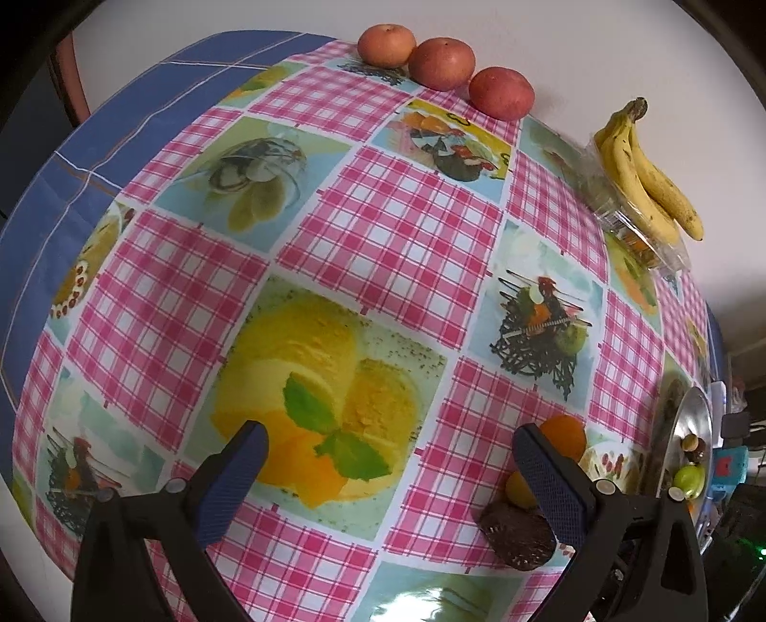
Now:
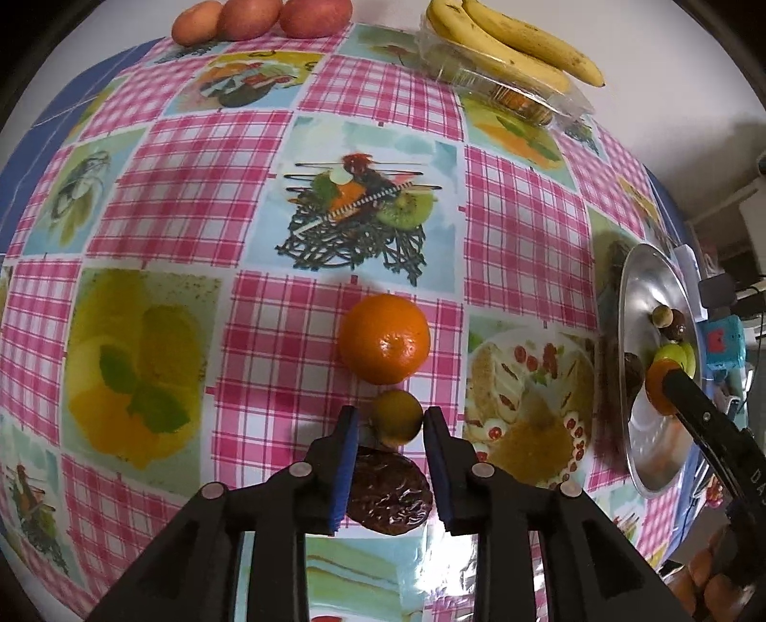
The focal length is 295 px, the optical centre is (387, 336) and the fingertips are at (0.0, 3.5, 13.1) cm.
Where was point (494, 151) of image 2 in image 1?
[622, 296]
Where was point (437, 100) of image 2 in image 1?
[593, 235]
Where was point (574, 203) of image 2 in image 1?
[658, 347]
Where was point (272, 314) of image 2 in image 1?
[480, 401]
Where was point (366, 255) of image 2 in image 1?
[544, 370]
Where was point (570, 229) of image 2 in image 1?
[652, 369]
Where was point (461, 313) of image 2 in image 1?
[584, 425]
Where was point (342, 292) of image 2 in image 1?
[527, 395]
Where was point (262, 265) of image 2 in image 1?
[479, 357]
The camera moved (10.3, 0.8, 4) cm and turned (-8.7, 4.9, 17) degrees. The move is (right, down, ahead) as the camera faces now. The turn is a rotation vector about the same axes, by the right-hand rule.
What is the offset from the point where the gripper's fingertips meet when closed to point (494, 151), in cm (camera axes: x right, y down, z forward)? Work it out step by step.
Match in image 1: (622, 296)
Lens distortion: too large to triangulate
Estimated depth: about 18.6 cm
Right of the camera: about 8.4 cm
Down from the camera: about -14.4 cm
Offset = (right, down, depth) - fingertips = (8.4, -14.4, 18.6) - (0.0, 3.5, 13.1) = (8.4, -17.9, 5.5) cm
If I closed now, would that point be between the fingertips? no
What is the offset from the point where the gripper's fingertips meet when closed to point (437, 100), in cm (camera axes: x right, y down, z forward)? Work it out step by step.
Match in image 1: (593, 235)
Lens distortion: too large to triangulate
Estimated depth: about 18.9 cm
Right of the camera: about 4.3 cm
Down from the camera: about -20.2 cm
Offset = (right, down, depth) - fingertips = (4.3, -20.2, 18.9) - (0.0, 3.5, 13.1) = (4.3, -23.7, 5.8) cm
If I closed now, would that point be between the fingertips? no
